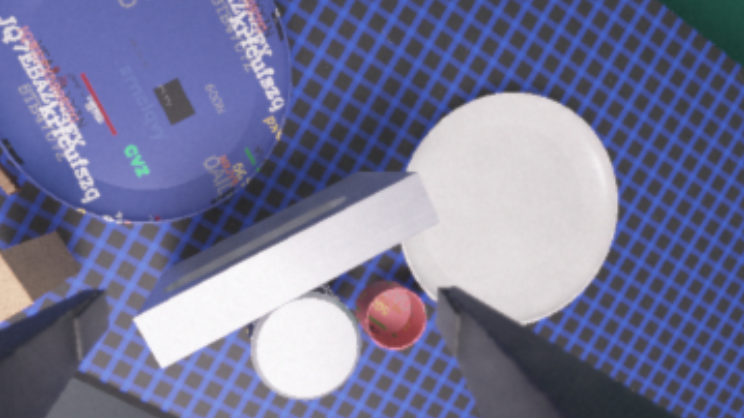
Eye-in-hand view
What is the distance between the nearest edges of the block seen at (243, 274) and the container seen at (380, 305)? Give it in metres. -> 0.059
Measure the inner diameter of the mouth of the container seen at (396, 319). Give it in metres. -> 0.047
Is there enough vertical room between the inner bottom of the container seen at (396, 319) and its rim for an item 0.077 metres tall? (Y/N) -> N
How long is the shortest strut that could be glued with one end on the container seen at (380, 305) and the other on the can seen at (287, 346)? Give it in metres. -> 0.020
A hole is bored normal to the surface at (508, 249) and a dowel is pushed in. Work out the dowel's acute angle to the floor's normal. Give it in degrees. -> 0
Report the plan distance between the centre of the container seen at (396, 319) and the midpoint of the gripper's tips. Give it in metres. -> 0.143
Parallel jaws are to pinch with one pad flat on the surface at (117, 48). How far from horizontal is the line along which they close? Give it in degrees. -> 90
